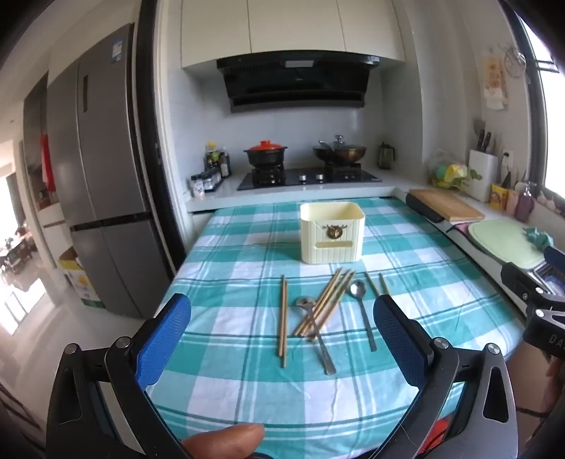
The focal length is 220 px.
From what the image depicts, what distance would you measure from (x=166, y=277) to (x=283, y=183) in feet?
2.691

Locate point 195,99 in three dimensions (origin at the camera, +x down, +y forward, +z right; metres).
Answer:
(-0.814, 1.070, -0.518)

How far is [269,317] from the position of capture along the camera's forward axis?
0.414 metres

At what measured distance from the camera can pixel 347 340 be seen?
0.341 metres

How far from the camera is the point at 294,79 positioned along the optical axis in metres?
1.057

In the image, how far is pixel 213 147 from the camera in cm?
130.3

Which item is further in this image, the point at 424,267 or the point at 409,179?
the point at 409,179

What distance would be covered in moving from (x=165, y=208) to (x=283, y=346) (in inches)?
32.91

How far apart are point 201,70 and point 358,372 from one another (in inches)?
57.27

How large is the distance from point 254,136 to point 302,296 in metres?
1.228

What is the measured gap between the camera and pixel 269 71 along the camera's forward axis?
1002 millimetres

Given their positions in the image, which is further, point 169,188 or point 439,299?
point 169,188

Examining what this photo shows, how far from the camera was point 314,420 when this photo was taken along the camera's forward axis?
0.708 feet

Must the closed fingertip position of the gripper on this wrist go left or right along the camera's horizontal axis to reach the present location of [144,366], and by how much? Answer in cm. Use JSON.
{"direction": "left", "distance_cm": 5.2}

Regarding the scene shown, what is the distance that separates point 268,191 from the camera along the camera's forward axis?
983 mm

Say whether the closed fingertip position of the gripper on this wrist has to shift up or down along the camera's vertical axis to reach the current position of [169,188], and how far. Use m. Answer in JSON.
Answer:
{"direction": "up", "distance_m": 0.235}

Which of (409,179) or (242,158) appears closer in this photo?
(409,179)

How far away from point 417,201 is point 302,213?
0.545 meters

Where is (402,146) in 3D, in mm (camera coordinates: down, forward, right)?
(-551, 1142, 765)

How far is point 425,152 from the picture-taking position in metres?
0.940

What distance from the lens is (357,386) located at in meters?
0.255

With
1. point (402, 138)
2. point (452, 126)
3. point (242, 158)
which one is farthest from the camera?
point (242, 158)

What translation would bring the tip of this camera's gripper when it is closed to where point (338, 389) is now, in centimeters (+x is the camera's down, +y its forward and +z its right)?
(19.9, 12.6, 8.7)

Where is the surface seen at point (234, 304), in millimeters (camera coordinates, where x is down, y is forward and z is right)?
(154, 453, -101)

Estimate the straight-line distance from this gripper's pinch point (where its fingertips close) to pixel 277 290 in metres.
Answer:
0.369

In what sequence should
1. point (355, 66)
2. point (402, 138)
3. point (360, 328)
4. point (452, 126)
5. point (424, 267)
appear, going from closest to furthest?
point (360, 328) < point (424, 267) < point (452, 126) < point (355, 66) < point (402, 138)

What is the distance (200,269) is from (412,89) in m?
1.356
